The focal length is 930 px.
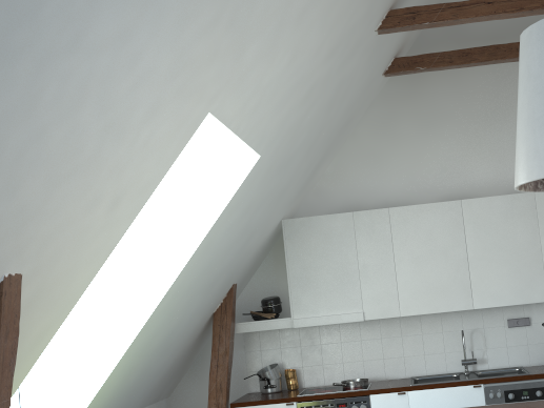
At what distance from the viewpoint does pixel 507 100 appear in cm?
807

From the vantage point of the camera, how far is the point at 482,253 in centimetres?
753

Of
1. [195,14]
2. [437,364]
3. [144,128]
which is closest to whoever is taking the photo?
[195,14]

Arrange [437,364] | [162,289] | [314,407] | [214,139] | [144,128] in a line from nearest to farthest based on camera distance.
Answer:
1. [144,128]
2. [214,139]
3. [162,289]
4. [314,407]
5. [437,364]

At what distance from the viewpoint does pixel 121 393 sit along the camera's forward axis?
6.49 metres

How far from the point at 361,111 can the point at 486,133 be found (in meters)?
1.12

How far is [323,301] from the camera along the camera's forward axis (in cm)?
770

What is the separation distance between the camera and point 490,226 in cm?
754

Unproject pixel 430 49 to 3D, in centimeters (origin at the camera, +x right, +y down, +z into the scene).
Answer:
(141, -137, 822)

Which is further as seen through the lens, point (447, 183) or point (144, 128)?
point (447, 183)

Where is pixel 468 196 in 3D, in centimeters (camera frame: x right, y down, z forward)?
(172, -7, 805)

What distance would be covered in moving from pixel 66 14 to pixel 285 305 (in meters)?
5.69

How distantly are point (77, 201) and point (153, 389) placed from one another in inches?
158

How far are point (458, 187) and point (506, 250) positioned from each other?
823 millimetres

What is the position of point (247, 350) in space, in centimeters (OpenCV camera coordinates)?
(-21, 129, 822)

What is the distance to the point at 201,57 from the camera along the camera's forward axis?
12.8 feet

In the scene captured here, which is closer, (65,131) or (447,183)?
(65,131)

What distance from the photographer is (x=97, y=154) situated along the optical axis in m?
3.57

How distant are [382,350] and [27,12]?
5977mm

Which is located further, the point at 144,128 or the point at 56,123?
the point at 144,128

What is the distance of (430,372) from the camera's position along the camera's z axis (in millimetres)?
7955

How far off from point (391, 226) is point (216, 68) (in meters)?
3.81

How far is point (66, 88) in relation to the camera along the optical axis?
3036mm
